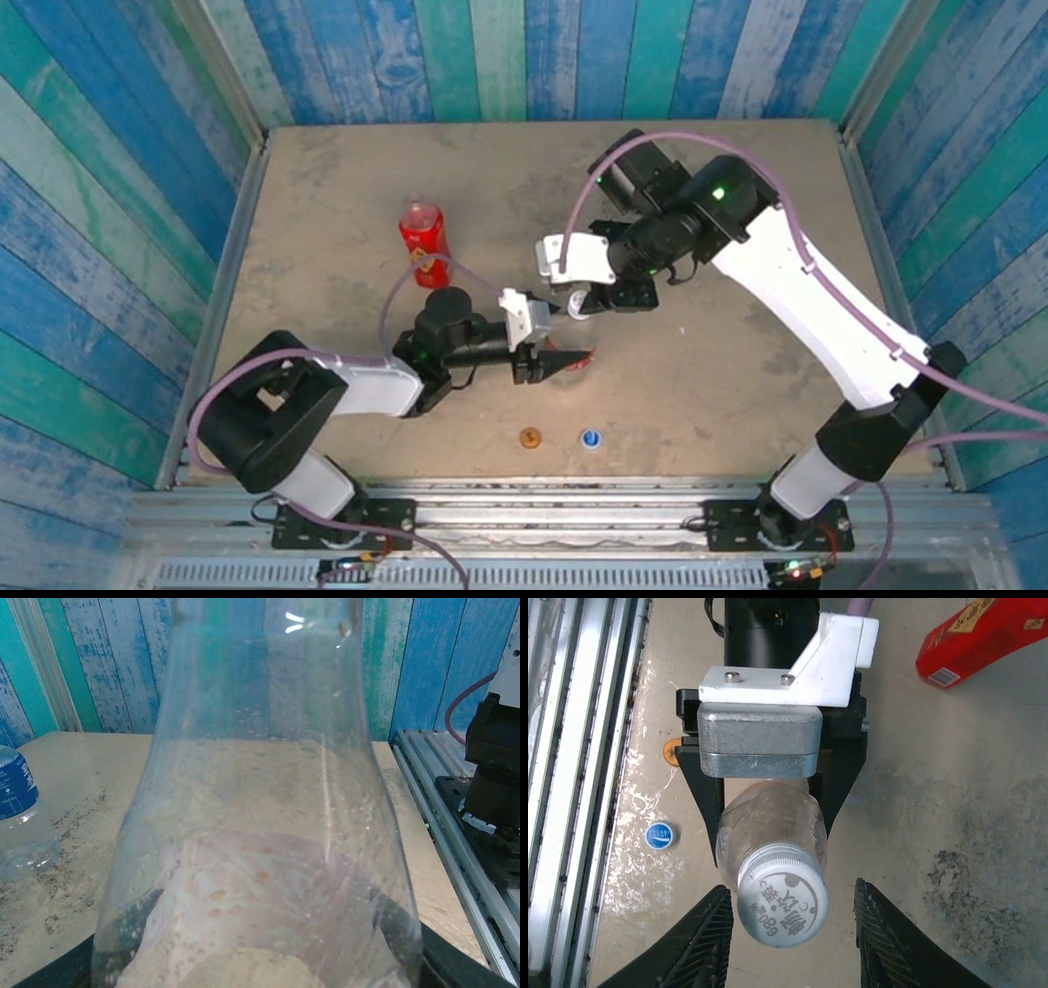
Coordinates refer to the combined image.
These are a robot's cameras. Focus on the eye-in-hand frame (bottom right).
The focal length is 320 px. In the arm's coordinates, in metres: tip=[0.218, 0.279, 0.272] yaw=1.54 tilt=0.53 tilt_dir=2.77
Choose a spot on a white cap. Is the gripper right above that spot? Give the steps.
White cap: at (783, 905)
Going straight down, the gripper lands at: (792, 898)
Error right in the picture ≈ -0.002 m
Error up in the picture ≈ -0.002 m
Picture right, in the arm's axes = (cos(yaw), sin(yaw)) = (cos(1.54), sin(1.54)) = (0.031, 1.000)
Picture up, in the arm's axes = (-sin(yaw), cos(yaw)) = (-1.000, 0.031)
Move = error right × picture right + error up × picture up = -0.002 × (0.031, 1.000) + (-0.002) × (-1.000, 0.031) = (0.002, -0.002) m
New position = tip + move = (0.218, 0.279) + (0.002, -0.002) = (0.220, 0.277) m
Length of the move = √(0.002² + (-0.002)²) = 0.003 m
Lined up (within 0.02 m)? 0.003 < 0.02, so yes
